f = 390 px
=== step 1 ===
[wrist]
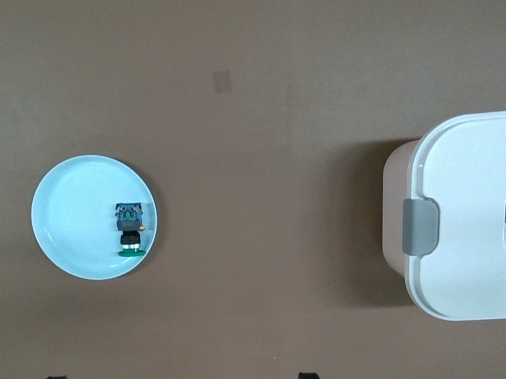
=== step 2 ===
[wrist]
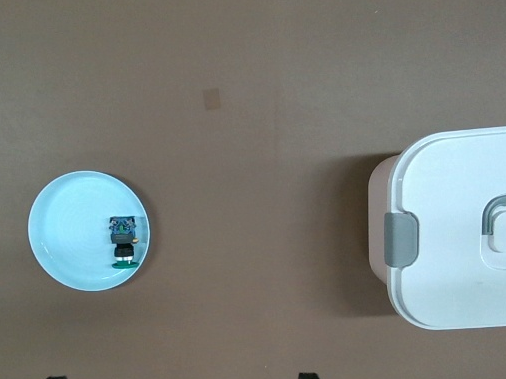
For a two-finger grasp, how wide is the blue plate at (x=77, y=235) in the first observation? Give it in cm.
approx. 18.7 cm
